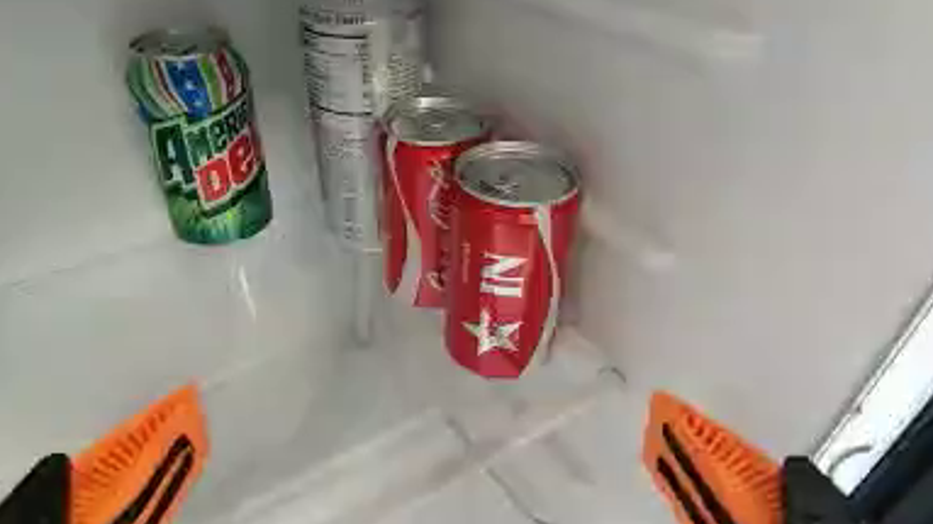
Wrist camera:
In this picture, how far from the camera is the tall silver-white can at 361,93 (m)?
0.301
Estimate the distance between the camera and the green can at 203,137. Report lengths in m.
0.322
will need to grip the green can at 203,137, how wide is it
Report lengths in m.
0.061
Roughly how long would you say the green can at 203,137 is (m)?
0.126
